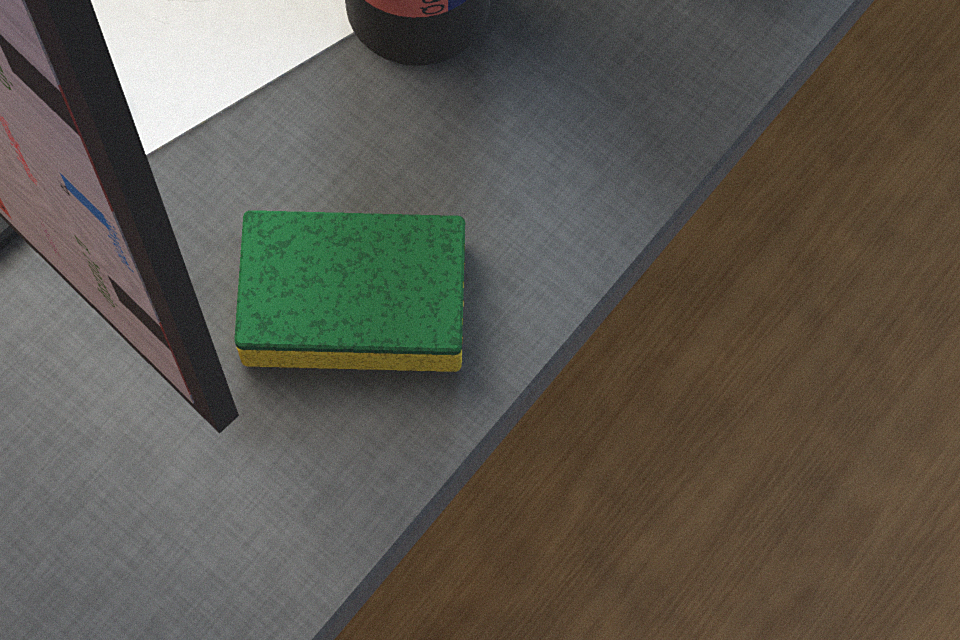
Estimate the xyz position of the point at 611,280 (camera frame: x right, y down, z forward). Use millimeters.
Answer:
(52, -16, 740)

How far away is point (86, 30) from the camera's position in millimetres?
338

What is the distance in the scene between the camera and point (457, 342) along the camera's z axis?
0.702 m

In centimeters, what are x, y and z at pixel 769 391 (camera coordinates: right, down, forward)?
(21.4, 5.3, 138.6)

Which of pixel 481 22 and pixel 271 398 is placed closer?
pixel 271 398

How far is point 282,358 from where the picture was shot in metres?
0.713

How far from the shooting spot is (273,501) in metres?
0.707

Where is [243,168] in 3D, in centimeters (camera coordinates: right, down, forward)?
(-9.5, -6.1, 75.4)

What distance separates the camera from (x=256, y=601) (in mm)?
694

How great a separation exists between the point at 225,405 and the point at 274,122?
23.8cm

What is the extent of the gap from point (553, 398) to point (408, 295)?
0.682 metres

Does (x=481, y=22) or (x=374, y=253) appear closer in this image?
(x=374, y=253)

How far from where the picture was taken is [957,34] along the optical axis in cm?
149.2

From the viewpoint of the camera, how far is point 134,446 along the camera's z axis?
713mm

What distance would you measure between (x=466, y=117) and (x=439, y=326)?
0.104 metres

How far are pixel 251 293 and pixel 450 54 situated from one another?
0.137 m

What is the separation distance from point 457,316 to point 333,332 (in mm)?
47

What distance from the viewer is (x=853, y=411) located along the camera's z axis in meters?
1.382

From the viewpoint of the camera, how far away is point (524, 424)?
54.12 inches

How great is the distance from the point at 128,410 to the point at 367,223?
0.116 m
